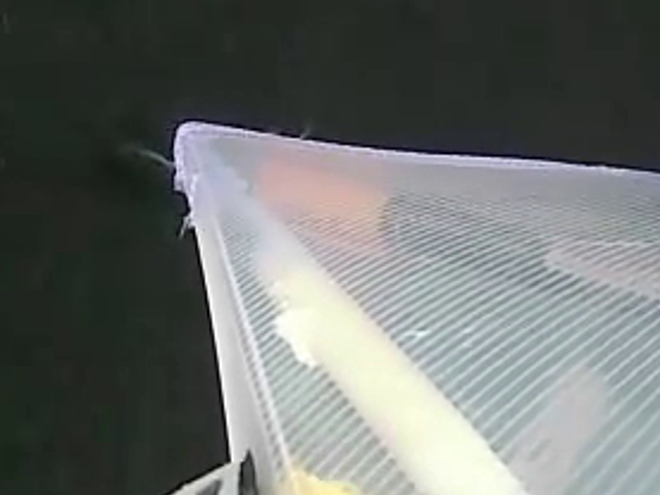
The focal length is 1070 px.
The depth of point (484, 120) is 36.1 centimetres.
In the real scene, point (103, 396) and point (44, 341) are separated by 2.4 centimetres, point to point.
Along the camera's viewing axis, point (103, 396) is 32.0 centimetres out.
